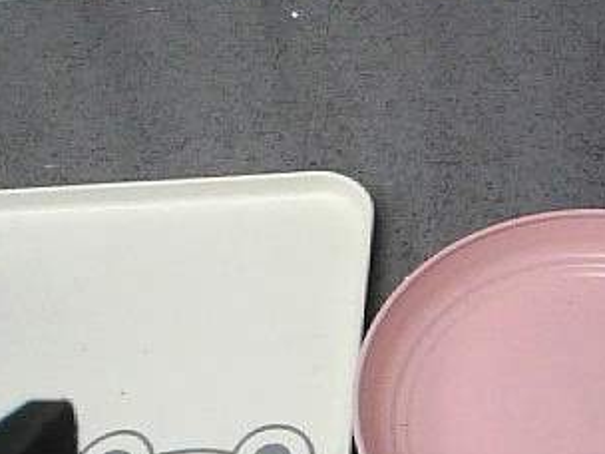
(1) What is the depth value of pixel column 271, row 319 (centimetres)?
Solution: 47.5cm
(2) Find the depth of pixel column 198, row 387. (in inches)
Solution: 17.9in
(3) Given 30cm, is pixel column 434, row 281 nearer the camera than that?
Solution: no
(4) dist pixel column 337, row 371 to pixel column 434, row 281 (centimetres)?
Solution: 6.0cm
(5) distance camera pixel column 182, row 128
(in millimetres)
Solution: 613mm
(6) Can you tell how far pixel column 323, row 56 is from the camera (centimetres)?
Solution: 64.6cm
